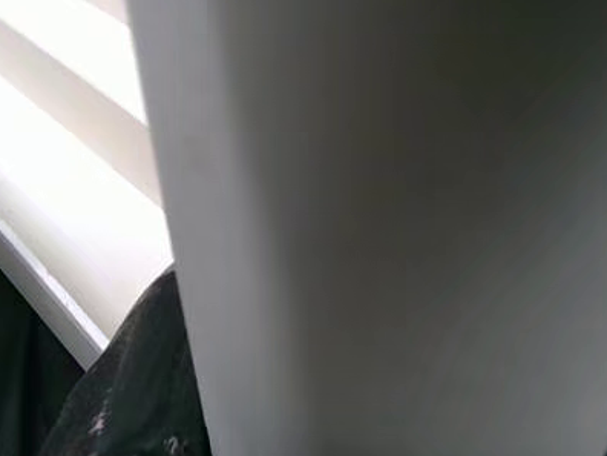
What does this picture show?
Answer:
It shows a blurry, plain grey surface covering most of the view, with bright slanted white bands and some dark, pale-marked material to its left.
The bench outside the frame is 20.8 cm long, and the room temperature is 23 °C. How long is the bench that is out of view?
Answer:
20.8 cm
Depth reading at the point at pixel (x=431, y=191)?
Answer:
5 centimetres
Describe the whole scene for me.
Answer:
A smooth, plain grey surface fills most of the view, fading from lighter grey at its left edge to darker shadow. To its left is a bright white area with slanted bands. Dark material with a few pale marks is at the lower left.
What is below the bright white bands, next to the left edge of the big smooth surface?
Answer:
dark material with pale marks
